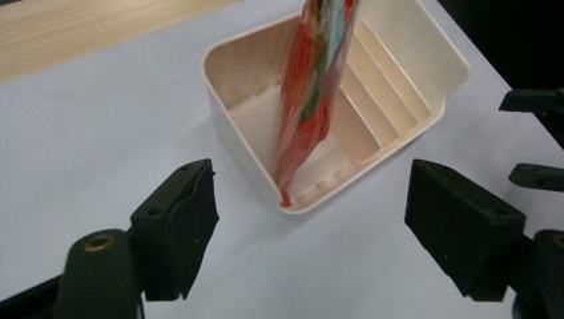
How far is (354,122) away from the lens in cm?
27.1

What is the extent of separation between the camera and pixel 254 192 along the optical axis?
278 millimetres

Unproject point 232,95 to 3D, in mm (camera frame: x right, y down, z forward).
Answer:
(-49, -64, 285)

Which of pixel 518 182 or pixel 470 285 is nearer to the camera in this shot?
pixel 470 285

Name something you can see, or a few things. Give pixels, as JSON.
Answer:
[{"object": "pouch", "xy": [309, 93]}]

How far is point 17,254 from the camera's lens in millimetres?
219

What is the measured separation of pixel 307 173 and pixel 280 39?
5.14 inches

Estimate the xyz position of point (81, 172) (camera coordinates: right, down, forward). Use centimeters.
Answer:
(-17.2, 1.1, 24.6)

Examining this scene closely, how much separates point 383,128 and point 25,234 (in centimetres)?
31.3

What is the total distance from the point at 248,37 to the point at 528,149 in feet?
1.344

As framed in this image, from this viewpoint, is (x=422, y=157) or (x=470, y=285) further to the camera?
(x=422, y=157)

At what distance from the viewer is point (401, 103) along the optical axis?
0.280m

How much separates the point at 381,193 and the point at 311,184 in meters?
0.080

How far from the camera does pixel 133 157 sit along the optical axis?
10.22 inches

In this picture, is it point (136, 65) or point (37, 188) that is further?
point (136, 65)

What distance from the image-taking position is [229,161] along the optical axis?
11.05 inches

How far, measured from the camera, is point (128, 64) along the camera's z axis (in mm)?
282

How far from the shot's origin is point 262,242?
267 mm
